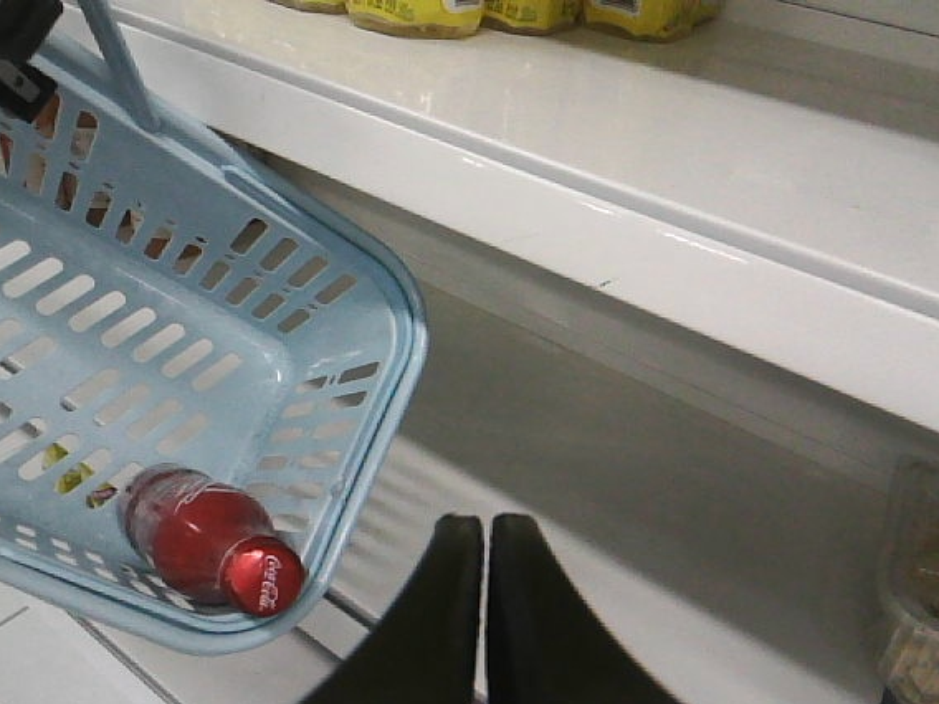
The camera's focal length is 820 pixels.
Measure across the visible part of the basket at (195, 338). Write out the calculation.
True size ≈ 22.8 cm
Edges: (195, 121), (195, 653)
Apparent size = 653 − 121 = 532 px
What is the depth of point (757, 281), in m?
0.253
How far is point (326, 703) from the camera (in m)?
0.072
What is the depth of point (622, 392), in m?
0.699
